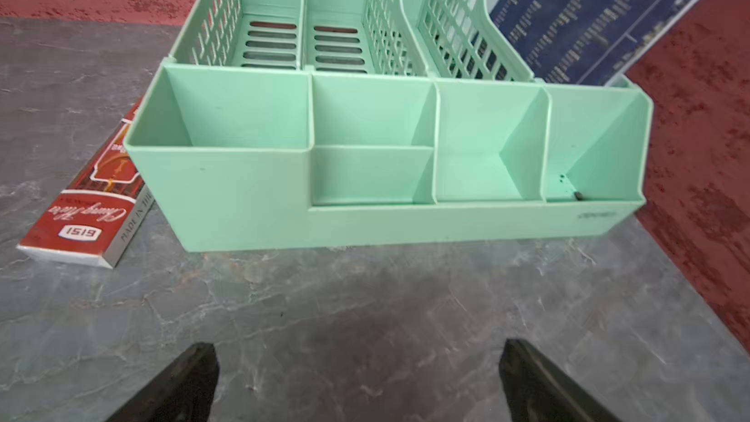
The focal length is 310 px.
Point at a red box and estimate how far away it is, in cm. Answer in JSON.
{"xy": [85, 229], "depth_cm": 18.5}
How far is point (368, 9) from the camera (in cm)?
38.3
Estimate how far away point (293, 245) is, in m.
0.21
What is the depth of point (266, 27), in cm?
37.7
